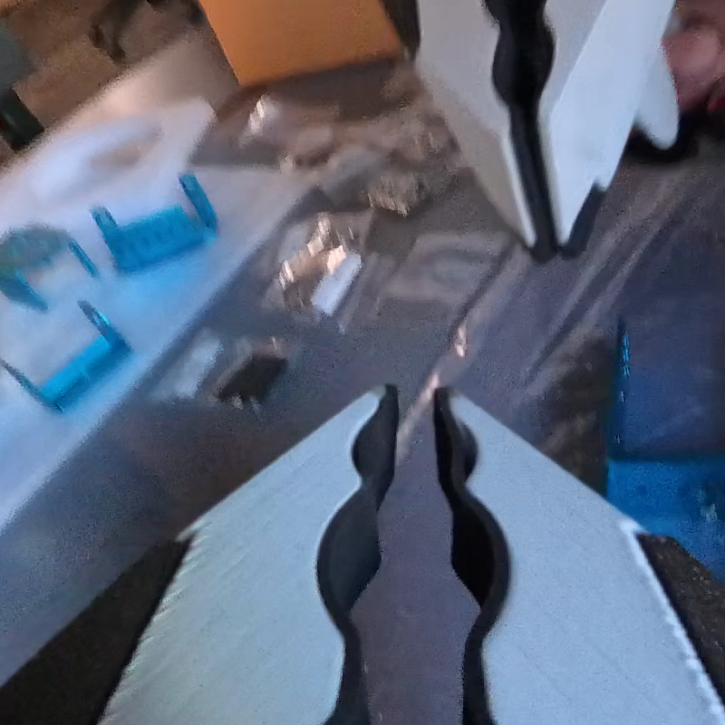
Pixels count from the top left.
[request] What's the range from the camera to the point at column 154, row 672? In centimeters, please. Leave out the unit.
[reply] 7.5
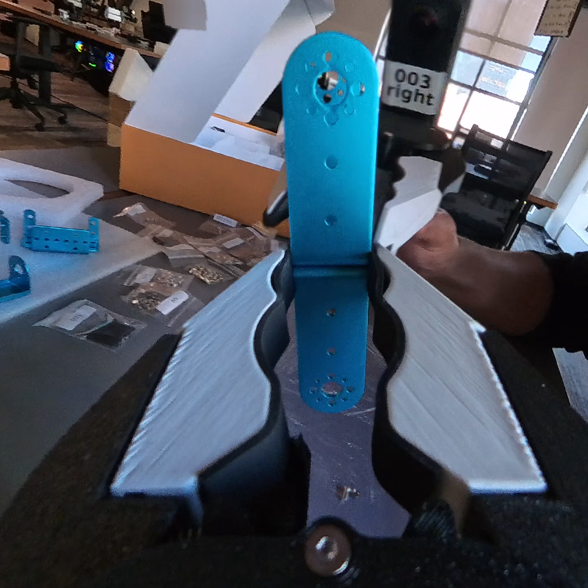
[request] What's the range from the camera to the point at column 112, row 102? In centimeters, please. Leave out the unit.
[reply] 286.7
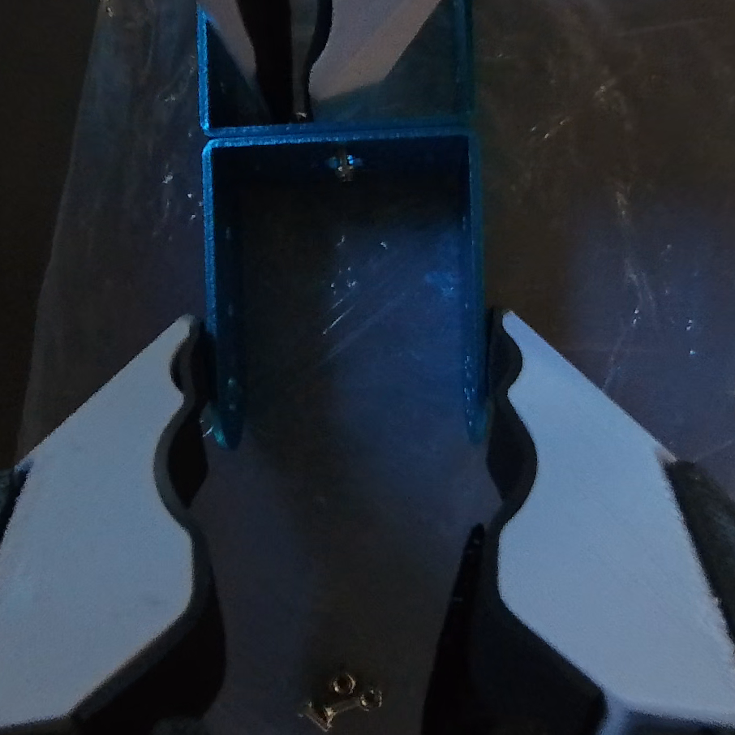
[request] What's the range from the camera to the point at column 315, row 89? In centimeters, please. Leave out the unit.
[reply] 13.3
